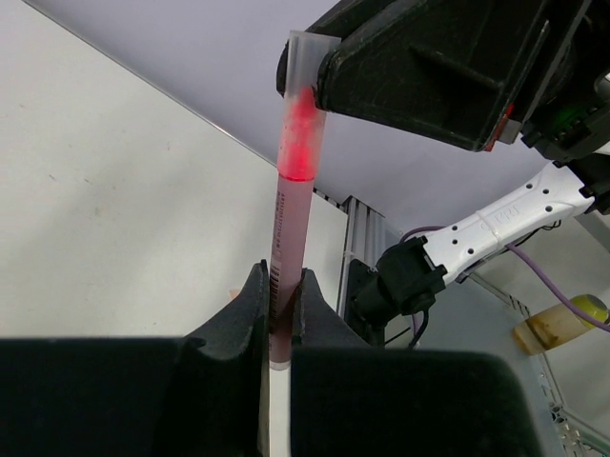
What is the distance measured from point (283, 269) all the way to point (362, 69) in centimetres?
6.5

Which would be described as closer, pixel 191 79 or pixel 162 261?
pixel 162 261

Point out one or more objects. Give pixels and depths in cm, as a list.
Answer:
- translucent pen cap (298, 57): 9.6 cm
- pink-red pen (288, 238): 11.9 cm

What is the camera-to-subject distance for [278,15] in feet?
1.97

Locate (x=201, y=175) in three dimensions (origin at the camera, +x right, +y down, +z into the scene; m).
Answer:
(-0.157, -0.085, 0.574)

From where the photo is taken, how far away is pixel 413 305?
480 mm

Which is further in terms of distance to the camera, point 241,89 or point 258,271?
point 241,89

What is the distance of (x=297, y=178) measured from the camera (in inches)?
4.33

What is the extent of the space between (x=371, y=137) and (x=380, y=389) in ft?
2.32

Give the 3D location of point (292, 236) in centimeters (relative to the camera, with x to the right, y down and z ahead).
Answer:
(-0.4, 0.2, 11.9)

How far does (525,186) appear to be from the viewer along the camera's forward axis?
0.46 m

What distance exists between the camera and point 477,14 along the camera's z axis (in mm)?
124

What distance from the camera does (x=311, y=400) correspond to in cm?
3.1

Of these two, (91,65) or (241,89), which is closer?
(91,65)

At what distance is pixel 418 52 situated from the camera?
11.0 cm

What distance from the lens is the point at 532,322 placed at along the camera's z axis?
32.30 inches

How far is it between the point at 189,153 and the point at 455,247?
0.42m

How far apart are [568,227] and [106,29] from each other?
97.5cm
